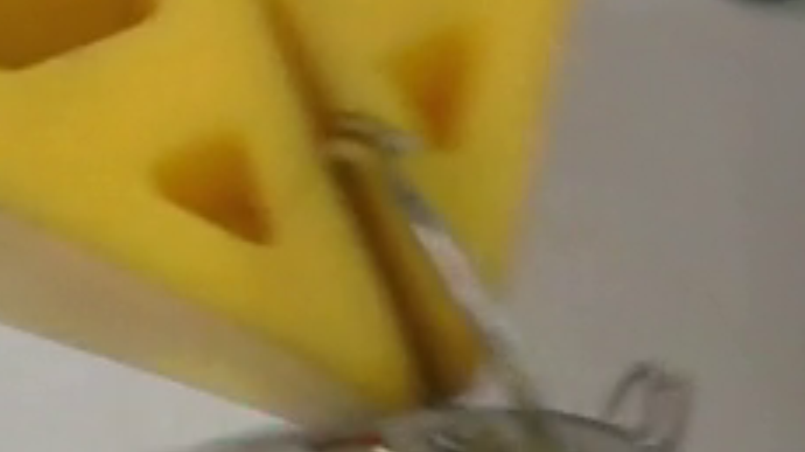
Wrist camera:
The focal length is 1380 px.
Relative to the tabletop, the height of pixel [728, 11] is 0.0 cm.
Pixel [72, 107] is 20.1 cm above the tabletop.
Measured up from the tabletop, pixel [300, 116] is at 19.9 cm.
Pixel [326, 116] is 19.9 cm above the tabletop.
